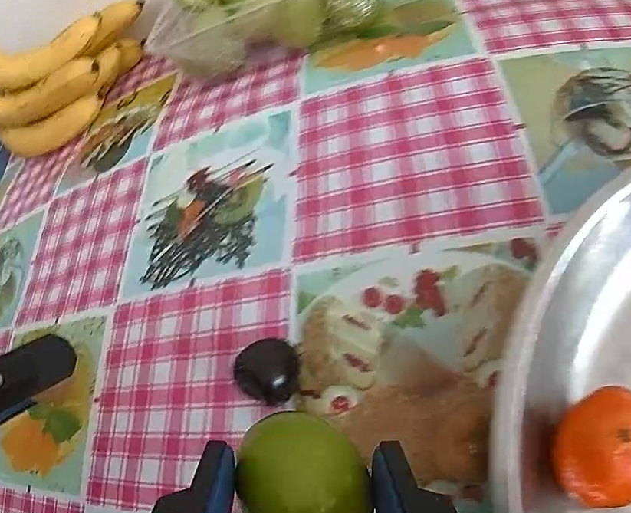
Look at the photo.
In this image, the depth of pixel (423,505) is roughly 3.2 inches.
Pixel (334,245) lies at roughly 9.2 inches from the camera.
Between pixel (531,139) and pixel (536,315), the lens is nearest to pixel (536,315).
